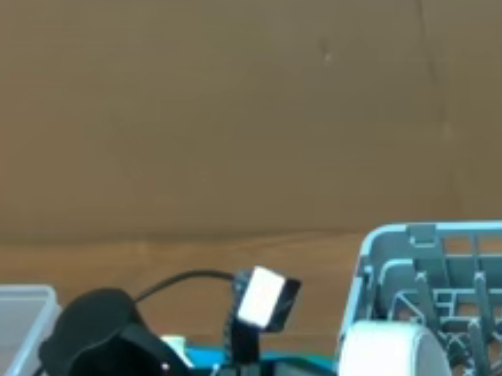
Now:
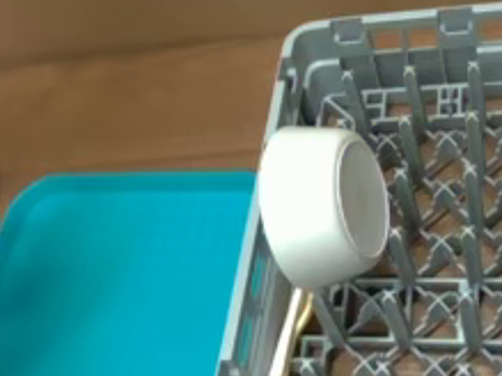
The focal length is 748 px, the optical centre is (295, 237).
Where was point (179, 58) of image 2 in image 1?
[262, 245]
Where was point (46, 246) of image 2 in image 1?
out of view
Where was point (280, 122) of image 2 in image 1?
[356, 316]
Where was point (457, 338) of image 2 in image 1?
out of view
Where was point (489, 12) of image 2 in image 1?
out of view
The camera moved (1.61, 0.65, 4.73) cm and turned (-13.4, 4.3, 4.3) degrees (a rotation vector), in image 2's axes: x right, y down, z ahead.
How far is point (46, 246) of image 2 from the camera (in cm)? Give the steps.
Match in image 1: out of view, so can't triangulate
Depth by eye ≈ 75.1 cm
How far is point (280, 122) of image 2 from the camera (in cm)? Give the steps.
Match in image 1: (356, 316)
Lens distortion: small
With the camera's turn undone = (356, 316) rotated by (13.4, -4.3, -4.3) degrees = (299, 138)
Parallax in x = 299 − 280 = 19 px
Pixels from centre = 299 − 295 = 4 px
Depth = (focal length × move right − pixels from centre × move ahead) / parallax = (748 × 1.61 − 4 × 4.73) / 19 = (1204.28 − 18.92) / 19 = 1185.36 / 19 = 62.4 cm
